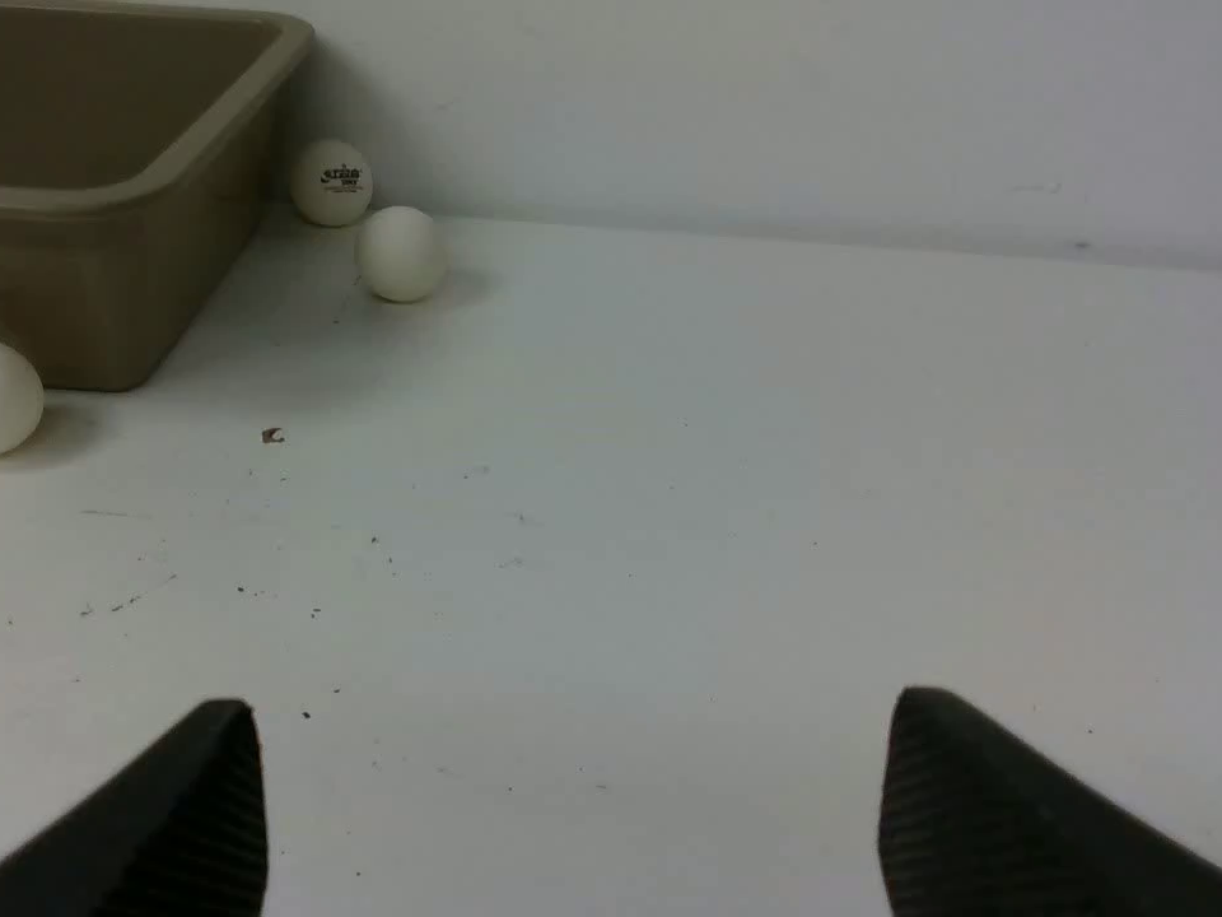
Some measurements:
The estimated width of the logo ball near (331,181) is 3.9 cm.
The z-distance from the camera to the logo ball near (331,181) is 55.3 cm.
